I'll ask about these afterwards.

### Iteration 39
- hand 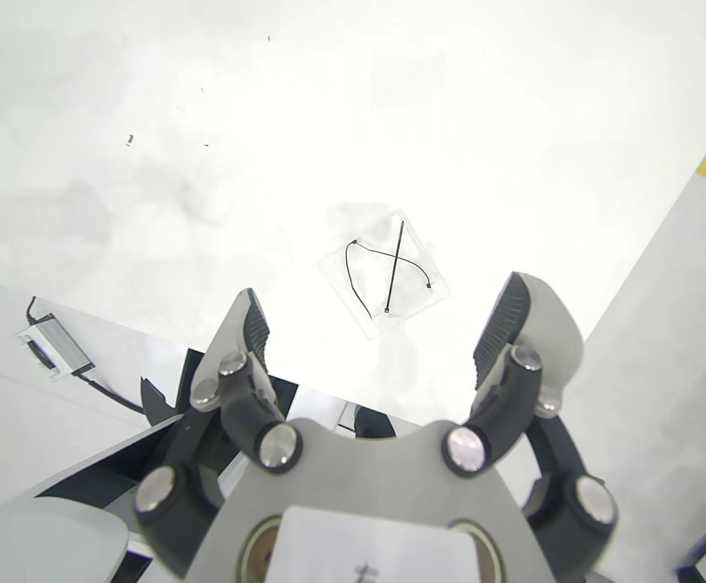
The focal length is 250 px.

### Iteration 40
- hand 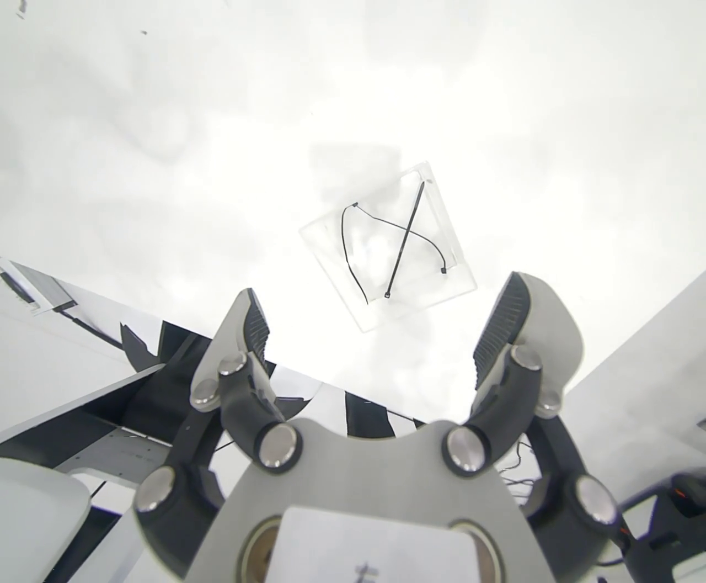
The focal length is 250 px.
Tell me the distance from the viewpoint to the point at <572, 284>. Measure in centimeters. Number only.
21
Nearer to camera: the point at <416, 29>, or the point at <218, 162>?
point at <416, 29>
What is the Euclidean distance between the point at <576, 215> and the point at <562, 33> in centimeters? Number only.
12
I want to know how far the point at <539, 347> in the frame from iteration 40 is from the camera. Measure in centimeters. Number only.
8
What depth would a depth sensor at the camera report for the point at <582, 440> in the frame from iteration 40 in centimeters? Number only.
125
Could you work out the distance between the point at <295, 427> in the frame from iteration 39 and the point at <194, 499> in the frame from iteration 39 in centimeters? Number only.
3
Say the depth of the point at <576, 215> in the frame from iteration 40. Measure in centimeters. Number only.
19
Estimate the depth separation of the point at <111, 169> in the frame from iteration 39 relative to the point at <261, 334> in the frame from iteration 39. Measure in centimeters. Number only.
15
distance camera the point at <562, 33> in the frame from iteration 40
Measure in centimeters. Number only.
15
